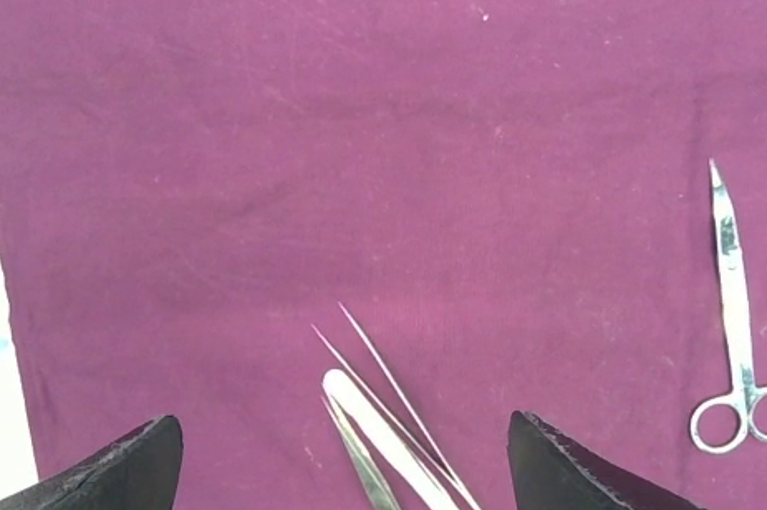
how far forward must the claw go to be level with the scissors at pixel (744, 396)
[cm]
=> 8.9 cm.
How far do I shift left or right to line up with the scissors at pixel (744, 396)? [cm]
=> Right: 17.8 cm.
